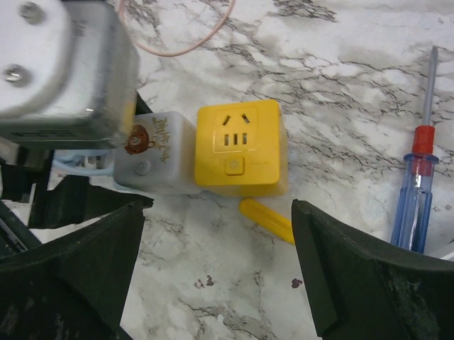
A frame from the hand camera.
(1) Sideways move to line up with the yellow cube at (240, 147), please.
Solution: 1.3 centimeters right
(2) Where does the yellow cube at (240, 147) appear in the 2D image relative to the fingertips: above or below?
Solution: Above
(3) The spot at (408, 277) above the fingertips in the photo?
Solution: No
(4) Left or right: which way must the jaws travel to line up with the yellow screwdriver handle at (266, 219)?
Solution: Right
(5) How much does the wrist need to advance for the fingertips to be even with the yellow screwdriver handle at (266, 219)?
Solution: About 4.4 centimeters
